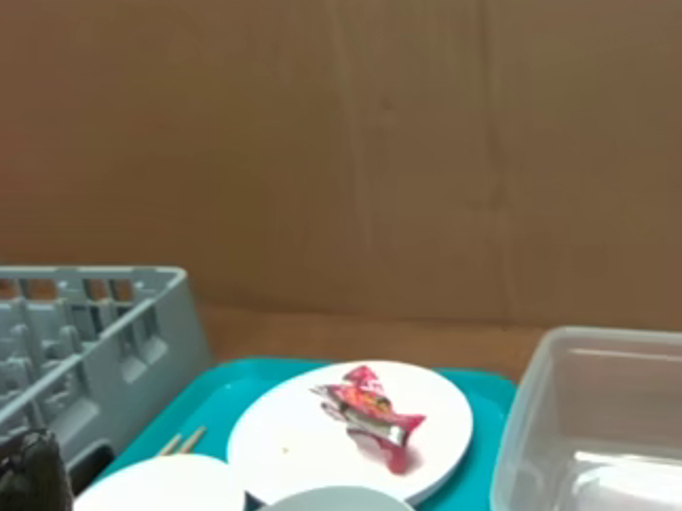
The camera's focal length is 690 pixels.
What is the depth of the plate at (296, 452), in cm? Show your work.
Actual span ≈ 18.4 cm
Edges: (233, 432), (471, 432)
Span in pixels = 471 - 233 = 238 px
Distance from the camera = focal length * actual span / span in pixels = 690 * 18.4 / 238 = 53.3 cm
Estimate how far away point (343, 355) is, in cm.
67.5
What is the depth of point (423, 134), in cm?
65.1
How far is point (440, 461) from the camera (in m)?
0.49
